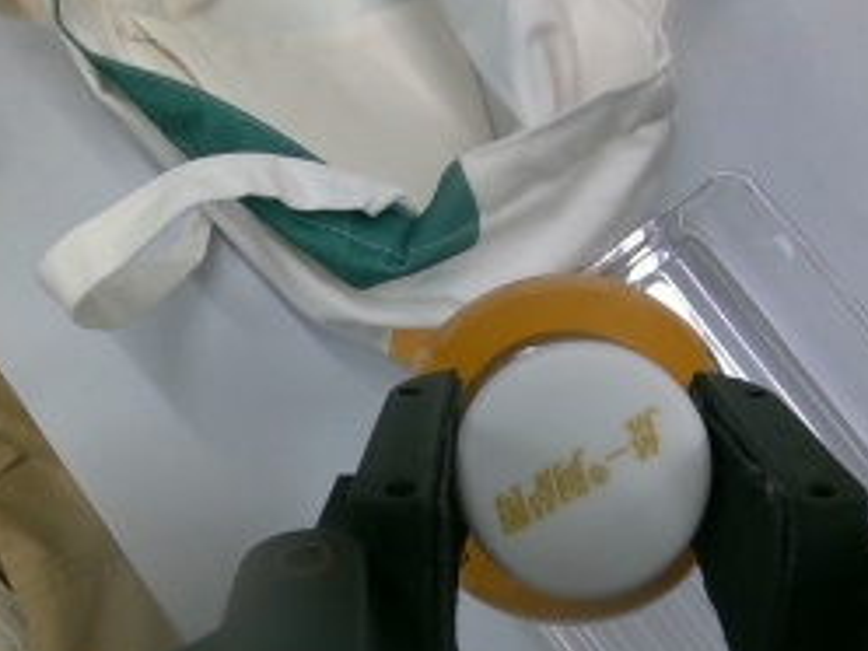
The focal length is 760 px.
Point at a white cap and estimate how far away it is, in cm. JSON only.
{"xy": [582, 439], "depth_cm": 8.8}
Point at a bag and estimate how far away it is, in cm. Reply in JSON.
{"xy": [400, 117], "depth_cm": 35.4}
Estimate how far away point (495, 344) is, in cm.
11.6
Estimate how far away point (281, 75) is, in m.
0.351
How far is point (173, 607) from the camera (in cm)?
35.8
